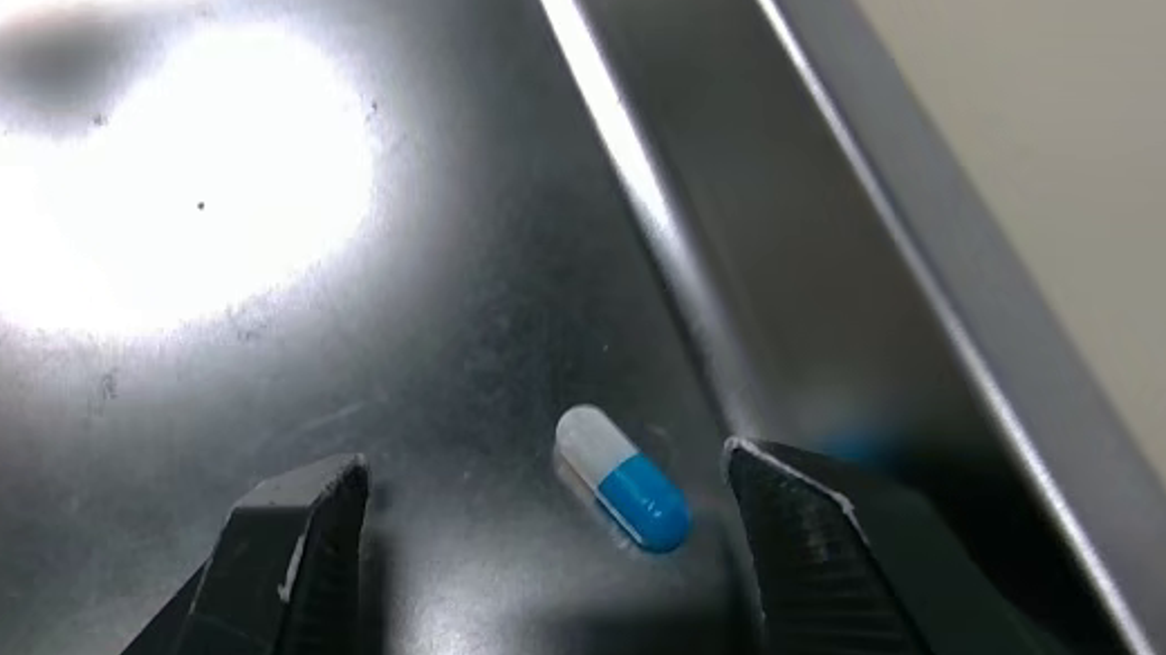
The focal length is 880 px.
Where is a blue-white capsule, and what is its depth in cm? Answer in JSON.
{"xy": [631, 485], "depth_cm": 10.3}
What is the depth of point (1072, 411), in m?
0.08
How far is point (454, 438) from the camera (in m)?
0.11
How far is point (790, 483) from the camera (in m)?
0.09
